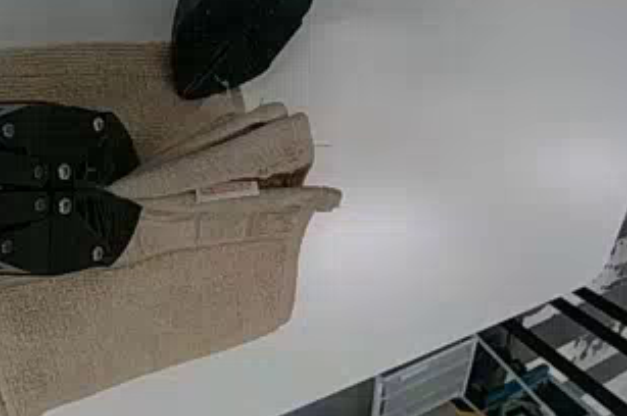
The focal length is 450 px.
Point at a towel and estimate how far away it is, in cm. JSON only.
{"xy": [72, 333], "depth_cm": 26.3}
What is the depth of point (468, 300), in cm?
48.9
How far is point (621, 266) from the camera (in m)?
2.59
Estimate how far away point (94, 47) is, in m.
0.24
